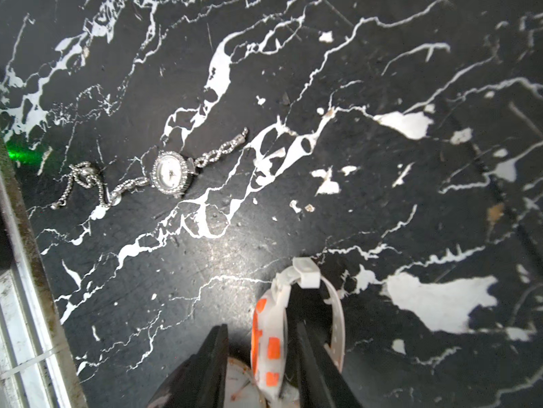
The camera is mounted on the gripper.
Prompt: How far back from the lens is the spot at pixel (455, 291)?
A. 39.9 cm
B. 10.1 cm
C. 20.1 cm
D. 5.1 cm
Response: B.

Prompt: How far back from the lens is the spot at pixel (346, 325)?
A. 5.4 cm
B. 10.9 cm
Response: B.

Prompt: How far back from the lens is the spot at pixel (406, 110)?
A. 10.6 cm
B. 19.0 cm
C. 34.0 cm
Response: A.

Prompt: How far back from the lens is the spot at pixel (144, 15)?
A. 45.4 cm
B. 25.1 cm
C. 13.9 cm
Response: C.

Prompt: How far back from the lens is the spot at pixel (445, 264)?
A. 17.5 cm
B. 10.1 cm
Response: B.

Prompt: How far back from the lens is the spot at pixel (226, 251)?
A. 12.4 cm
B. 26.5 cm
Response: A.

